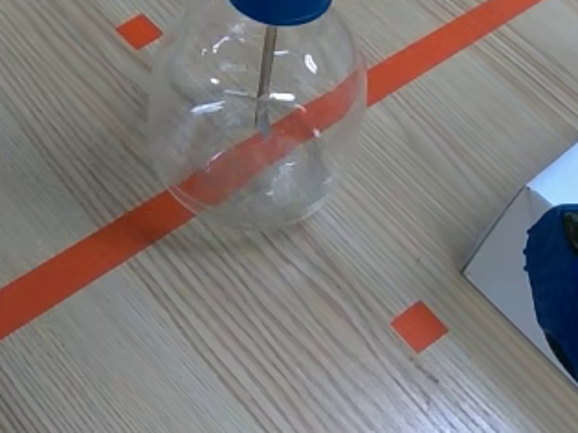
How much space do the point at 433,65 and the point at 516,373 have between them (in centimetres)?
18.5

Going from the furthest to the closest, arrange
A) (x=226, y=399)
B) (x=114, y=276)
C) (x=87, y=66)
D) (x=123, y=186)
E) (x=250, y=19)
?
(x=87, y=66)
(x=123, y=186)
(x=114, y=276)
(x=226, y=399)
(x=250, y=19)

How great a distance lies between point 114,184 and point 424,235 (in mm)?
152

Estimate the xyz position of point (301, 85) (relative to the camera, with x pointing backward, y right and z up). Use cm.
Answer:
(-27.7, 0.5, 5.1)

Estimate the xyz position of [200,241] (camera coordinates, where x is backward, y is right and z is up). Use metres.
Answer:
(-0.335, -0.041, -0.011)

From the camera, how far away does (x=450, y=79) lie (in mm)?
410

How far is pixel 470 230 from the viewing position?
35.9 cm

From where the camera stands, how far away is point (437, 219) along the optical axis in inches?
14.15

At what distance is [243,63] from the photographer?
0.268 meters

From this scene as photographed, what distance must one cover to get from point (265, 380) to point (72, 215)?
0.117 metres

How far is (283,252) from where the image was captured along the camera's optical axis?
0.338 metres

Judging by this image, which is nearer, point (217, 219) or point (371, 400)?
point (371, 400)

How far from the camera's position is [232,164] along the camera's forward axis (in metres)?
0.293

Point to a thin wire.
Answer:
(265, 74)

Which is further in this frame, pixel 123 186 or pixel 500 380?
pixel 123 186

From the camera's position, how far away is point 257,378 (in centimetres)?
30.5

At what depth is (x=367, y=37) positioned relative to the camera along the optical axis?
0.419 m
